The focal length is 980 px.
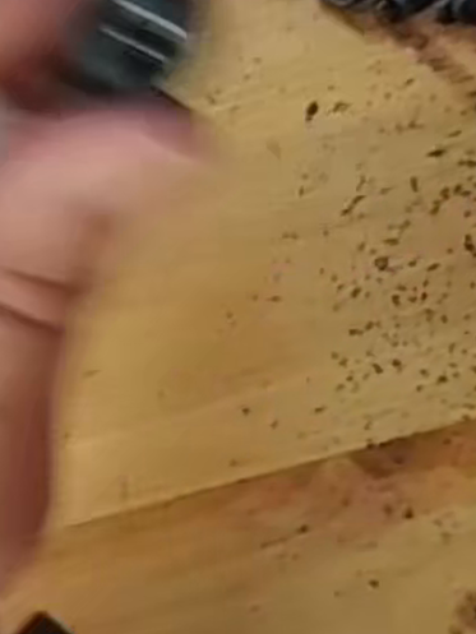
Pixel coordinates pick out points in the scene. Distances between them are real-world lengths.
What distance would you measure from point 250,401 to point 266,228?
5.1cm

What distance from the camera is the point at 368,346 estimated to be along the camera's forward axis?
0.937ft

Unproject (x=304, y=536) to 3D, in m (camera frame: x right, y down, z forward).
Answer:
(0.019, 0.063, 0.286)

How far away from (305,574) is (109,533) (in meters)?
0.059

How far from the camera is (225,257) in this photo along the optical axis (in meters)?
0.294

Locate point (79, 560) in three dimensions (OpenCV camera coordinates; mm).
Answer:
(-46, 71, 295)

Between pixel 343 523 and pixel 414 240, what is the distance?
0.084m

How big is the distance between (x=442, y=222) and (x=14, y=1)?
8.15 inches

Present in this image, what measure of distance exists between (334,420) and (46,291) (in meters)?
0.185

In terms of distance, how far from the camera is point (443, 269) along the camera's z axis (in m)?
0.283

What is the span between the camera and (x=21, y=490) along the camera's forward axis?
12.2 cm

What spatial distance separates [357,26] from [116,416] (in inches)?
5.45

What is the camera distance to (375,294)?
0.286m

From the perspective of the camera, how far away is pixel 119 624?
292 mm

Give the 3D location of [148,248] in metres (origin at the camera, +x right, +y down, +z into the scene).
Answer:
(-0.027, -0.021, 0.297)

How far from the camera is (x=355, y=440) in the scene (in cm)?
28.5

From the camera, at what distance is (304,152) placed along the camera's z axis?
0.959 feet

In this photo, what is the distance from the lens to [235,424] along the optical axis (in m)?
0.292
